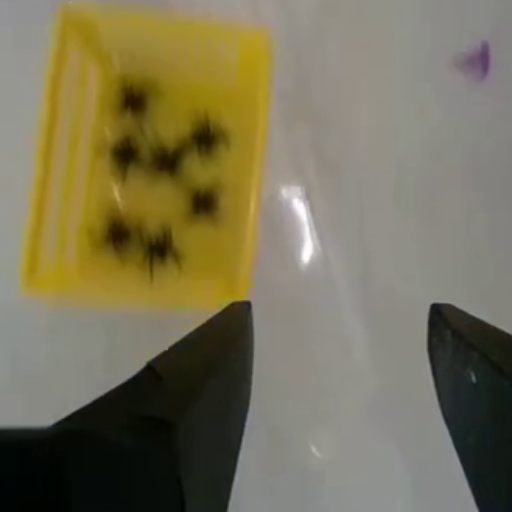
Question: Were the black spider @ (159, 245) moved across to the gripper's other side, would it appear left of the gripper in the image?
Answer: no

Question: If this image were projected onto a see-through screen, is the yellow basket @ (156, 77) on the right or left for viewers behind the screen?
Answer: right

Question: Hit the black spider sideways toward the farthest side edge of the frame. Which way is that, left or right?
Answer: right

